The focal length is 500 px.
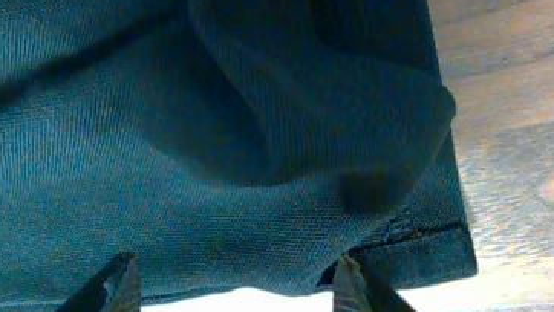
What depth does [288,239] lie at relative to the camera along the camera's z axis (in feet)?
0.420

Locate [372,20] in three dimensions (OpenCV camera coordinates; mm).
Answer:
(21, -31, 111)

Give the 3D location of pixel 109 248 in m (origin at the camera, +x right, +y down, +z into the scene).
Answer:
(-0.046, 0.025, 0.137)

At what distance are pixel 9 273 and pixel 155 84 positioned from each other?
0.241 feet

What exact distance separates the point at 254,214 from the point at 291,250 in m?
0.013

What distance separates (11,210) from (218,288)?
0.061 metres

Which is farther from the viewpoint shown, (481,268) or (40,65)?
(481,268)

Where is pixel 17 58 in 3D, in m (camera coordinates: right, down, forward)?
(-0.064, -0.024, 0.117)

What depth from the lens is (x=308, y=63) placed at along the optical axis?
11.3cm

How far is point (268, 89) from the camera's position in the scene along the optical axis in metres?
0.114

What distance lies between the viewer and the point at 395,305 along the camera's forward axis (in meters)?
0.075

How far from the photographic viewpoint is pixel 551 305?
14.6cm

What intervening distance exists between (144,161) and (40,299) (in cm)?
5.8

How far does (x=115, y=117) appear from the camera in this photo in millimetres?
118

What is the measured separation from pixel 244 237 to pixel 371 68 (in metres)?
0.054

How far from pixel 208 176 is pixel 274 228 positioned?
21mm

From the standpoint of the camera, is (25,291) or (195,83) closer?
(195,83)

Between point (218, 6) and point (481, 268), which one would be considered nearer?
point (218, 6)

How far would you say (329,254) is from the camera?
126 millimetres

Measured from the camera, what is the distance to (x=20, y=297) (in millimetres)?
143

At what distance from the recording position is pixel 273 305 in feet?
0.487
